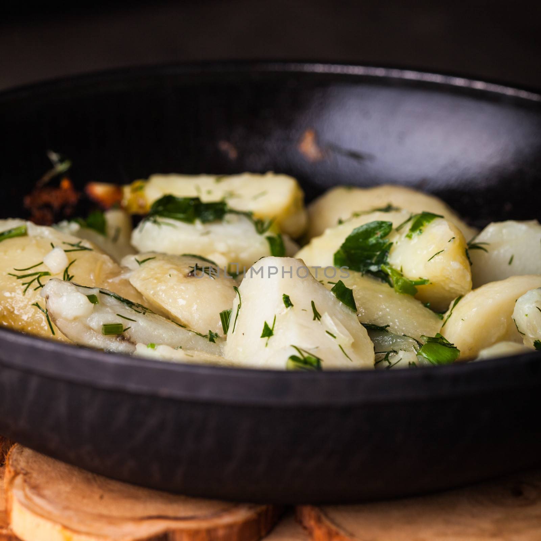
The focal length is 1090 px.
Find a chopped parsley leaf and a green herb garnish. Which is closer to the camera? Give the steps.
Chopped parsley leaf: pixel (438, 350), depth ≈ 30.1 cm
Green herb garnish: pixel (365, 248), depth ≈ 34.1 cm
Compare the depths: 30.1 < 34.1
Answer: chopped parsley leaf
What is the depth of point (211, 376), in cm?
25.2
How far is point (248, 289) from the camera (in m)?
0.303
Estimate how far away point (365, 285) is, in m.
0.327
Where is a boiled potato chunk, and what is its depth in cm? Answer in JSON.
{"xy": [231, 190], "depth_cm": 39.8}
